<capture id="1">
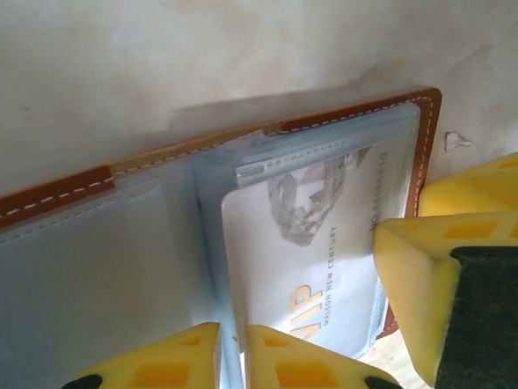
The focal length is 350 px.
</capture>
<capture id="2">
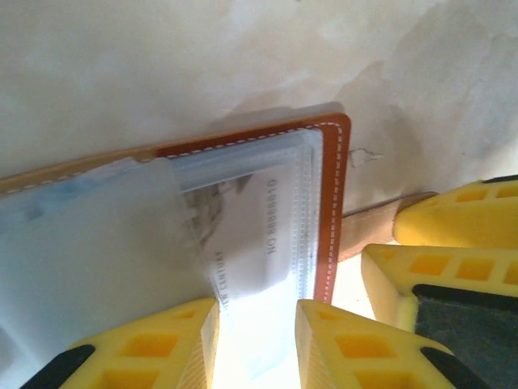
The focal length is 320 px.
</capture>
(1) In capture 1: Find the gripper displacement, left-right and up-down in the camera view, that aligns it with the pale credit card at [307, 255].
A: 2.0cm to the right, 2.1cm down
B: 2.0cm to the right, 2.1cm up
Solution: B
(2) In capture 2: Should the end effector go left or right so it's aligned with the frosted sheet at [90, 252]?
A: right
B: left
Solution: B
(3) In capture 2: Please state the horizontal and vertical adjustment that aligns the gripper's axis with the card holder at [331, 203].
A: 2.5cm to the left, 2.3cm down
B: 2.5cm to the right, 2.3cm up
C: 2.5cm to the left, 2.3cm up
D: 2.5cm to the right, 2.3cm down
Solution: B
